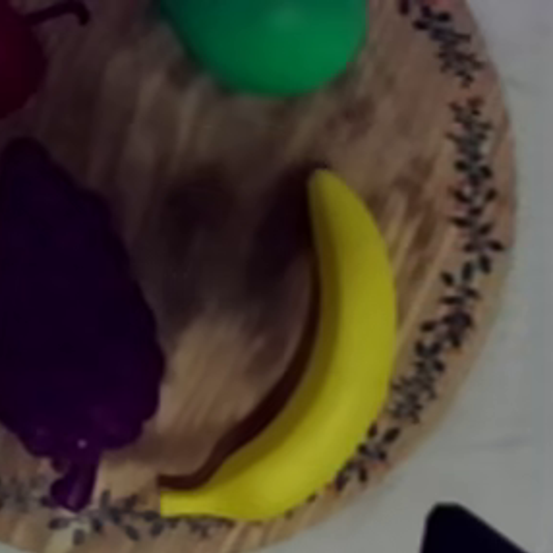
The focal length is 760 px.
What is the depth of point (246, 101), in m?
0.28
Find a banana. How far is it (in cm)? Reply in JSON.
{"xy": [292, 457], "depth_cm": 28.4}
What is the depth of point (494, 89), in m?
0.29
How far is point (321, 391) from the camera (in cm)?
27.9
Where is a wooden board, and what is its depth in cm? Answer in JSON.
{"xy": [194, 151], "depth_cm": 27.8}
